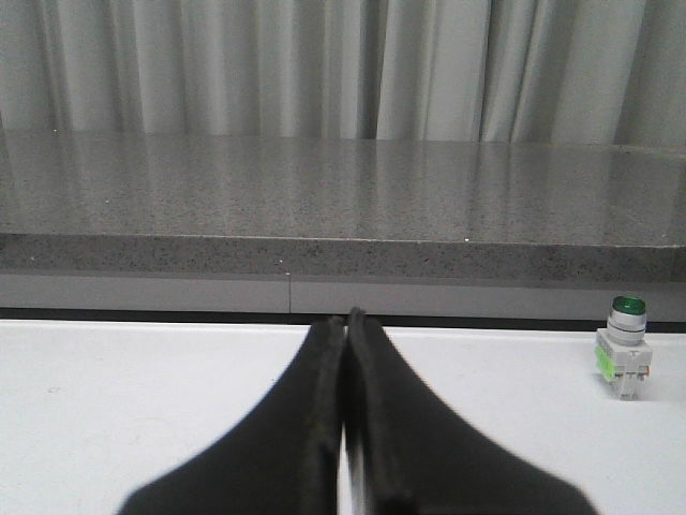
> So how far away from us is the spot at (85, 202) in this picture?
61.4 cm
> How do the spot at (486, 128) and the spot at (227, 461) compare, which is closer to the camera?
the spot at (227, 461)
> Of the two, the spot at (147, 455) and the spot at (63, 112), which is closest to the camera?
the spot at (147, 455)
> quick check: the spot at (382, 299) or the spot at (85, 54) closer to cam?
the spot at (382, 299)
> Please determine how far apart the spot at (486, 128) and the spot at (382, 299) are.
66.7 cm
